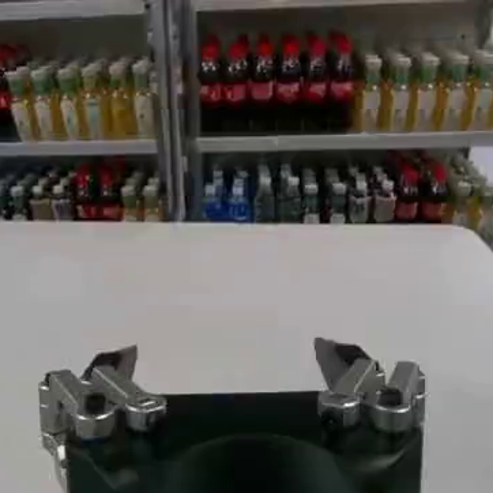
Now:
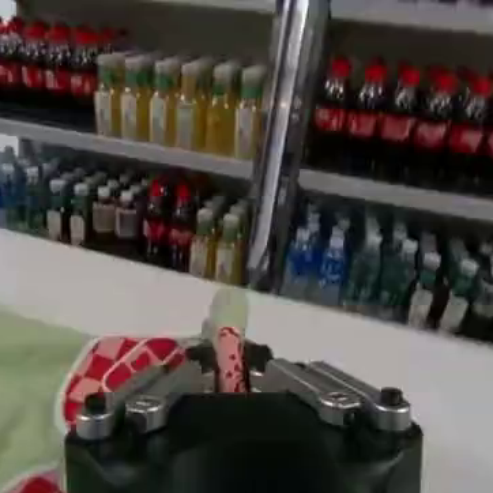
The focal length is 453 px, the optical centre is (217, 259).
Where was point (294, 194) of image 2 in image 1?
[199, 158]
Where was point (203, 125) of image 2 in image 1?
[110, 116]
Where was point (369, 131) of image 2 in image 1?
[242, 97]
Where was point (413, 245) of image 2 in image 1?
[295, 179]
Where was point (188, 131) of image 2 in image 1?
[98, 123]
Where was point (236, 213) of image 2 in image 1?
[153, 183]
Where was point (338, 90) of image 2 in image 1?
[211, 68]
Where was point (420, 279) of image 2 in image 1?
[306, 205]
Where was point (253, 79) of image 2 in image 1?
[142, 71]
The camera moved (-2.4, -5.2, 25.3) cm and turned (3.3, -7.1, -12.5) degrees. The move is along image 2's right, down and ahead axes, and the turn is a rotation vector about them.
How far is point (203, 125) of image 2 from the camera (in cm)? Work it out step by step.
In image 1: (110, 116)
Lens distortion: small
Without the rotation = (110, 116) rotated by (-3.3, 7.1, 12.5) degrees = (198, 133)
Disparity in y = 133 - 125 = 8 px, too small to triangulate
Depth by eye: about 109.8 cm
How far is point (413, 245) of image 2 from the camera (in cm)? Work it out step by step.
In image 1: (295, 179)
Lens distortion: small
Without the rotation = (295, 179) rotated by (-3.3, 7.1, 12.5) degrees = (366, 229)
Disparity in x = 366 - 413 = -47 px
Pixels from centre = 366 - 217 = 149 px
Depth = (focal length * move right - pixels from centre * move ahead) / disparity = (453 * (-2.4) - 149 * 25.3) / (-47) = (-1087.2 - 3769.7) / (-47) = -4856.9 / (-47) = 103.3 cm
